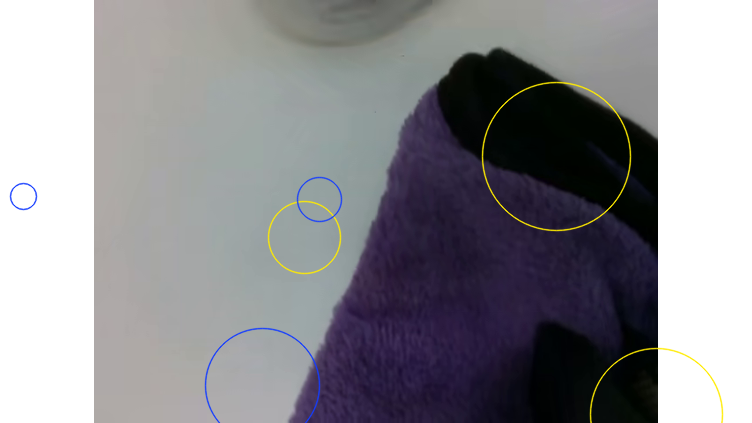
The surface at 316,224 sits 0.148 m from the camera.
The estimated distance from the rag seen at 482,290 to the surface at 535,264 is 0.013 m.
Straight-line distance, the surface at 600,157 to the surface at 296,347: 0.090 m.
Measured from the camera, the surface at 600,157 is 0.126 m away.
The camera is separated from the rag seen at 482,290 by 0.119 m.
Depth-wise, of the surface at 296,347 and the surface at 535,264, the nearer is the surface at 535,264.
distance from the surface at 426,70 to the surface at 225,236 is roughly 0.073 m
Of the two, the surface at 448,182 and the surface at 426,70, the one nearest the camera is the surface at 448,182.
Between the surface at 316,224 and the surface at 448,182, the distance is 0.042 m.
